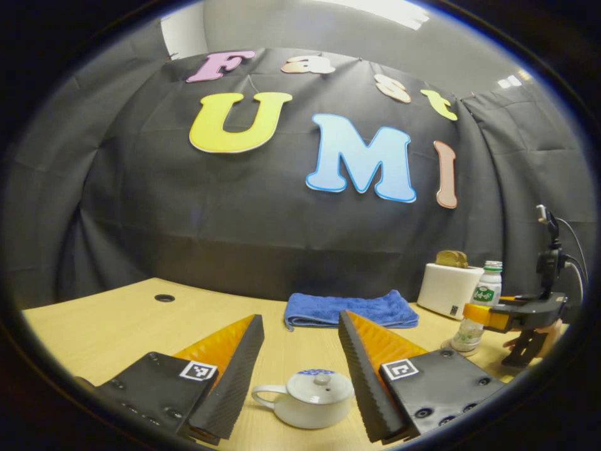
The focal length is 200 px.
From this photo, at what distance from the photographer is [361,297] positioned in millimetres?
575

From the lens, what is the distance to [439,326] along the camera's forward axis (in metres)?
0.356

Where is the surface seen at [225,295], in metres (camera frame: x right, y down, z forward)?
(-0.228, 0.239, 0.541)

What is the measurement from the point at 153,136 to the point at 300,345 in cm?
85.9

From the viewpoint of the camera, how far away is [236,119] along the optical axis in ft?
1.921

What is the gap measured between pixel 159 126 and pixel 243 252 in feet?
2.094

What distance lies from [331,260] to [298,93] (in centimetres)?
71.4

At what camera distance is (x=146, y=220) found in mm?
513

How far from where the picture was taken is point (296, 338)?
1.108 feet

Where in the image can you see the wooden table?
(114, 326)

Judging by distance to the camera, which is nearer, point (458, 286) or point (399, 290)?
point (458, 286)

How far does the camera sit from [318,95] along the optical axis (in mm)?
633

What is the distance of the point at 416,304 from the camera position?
0.570 meters

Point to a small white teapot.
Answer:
(312, 401)

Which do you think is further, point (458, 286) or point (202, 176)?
point (202, 176)

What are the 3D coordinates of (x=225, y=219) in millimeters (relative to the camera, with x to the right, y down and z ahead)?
(-218, -20, 549)

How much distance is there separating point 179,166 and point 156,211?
0.182m

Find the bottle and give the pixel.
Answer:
(487, 288)

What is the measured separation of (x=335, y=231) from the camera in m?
0.574

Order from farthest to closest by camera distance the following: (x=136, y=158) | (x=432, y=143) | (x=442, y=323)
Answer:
(x=432, y=143), (x=136, y=158), (x=442, y=323)
